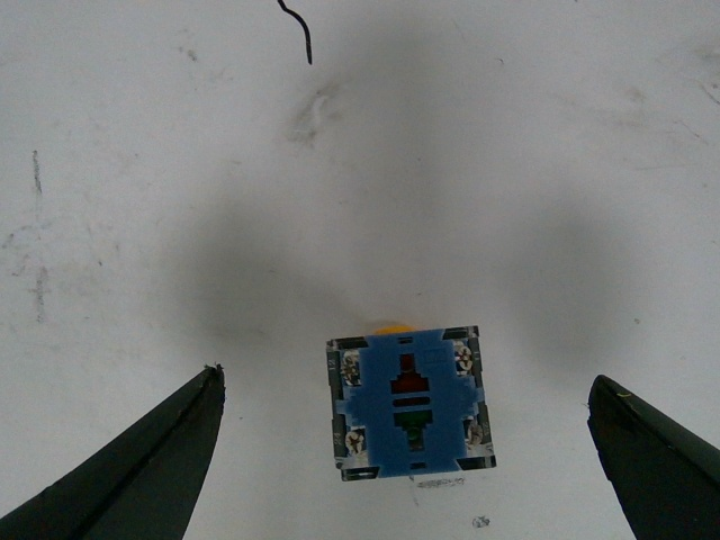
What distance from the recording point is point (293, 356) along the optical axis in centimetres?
17.0

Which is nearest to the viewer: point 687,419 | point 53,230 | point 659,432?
point 659,432

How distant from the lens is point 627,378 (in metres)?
0.164

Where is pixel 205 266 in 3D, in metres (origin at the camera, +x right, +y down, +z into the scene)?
(-0.061, -0.004, 0.177)

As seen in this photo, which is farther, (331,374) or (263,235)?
(263,235)

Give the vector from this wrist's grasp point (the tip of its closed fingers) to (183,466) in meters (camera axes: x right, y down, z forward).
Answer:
(-0.041, 0.014, -0.020)

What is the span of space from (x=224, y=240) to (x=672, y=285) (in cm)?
17.4

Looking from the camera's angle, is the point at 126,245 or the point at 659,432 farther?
the point at 126,245

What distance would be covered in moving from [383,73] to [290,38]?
43 mm

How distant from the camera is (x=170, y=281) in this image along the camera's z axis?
177 millimetres

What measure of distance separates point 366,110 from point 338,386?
0.128 metres

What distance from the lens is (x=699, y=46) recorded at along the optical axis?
18.4cm

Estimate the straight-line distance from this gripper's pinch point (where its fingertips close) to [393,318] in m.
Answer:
0.070

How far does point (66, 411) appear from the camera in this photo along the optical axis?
0.169m

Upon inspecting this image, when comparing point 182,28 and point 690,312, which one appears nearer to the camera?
point 690,312

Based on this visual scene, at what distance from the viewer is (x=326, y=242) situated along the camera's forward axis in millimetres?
177

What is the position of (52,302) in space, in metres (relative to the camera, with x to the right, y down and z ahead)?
(-0.123, 0.010, 0.177)

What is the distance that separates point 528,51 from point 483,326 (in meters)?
0.118

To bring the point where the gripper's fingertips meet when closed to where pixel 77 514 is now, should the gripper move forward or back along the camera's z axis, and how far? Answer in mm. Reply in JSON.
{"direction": "back", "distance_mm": 42}

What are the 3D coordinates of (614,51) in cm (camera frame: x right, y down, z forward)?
(10.6, -9.4, 18.6)

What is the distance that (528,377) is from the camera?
0.165 meters

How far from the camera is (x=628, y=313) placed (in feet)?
0.552

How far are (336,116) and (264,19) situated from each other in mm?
56

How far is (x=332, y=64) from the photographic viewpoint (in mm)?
189

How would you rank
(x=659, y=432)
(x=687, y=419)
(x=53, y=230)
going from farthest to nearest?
(x=53, y=230), (x=687, y=419), (x=659, y=432)

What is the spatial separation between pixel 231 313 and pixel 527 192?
0.125 metres

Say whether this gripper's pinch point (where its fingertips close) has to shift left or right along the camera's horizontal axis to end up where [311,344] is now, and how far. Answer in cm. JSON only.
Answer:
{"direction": "left", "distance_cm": 2.8}
